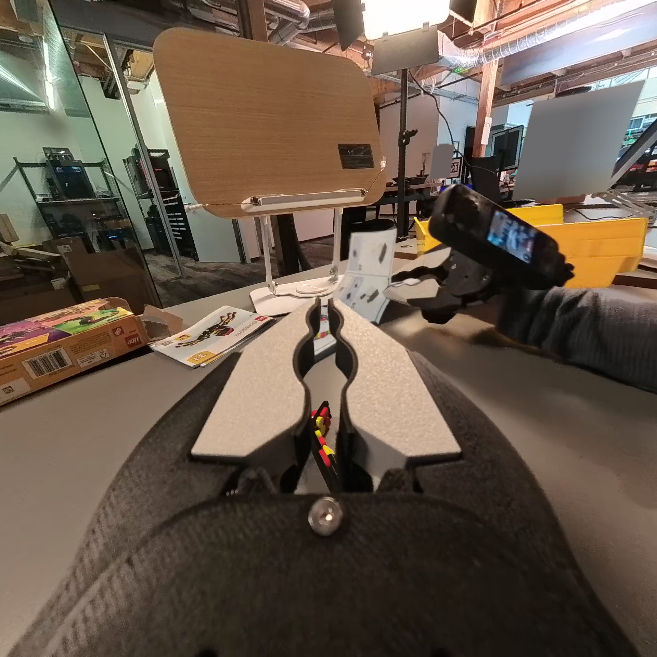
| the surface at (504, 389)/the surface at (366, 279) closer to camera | The surface at (504, 389) |
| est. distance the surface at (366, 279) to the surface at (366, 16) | 76 centimetres |
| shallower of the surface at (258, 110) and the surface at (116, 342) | The surface at (116, 342) |
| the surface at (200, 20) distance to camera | 304 centimetres |
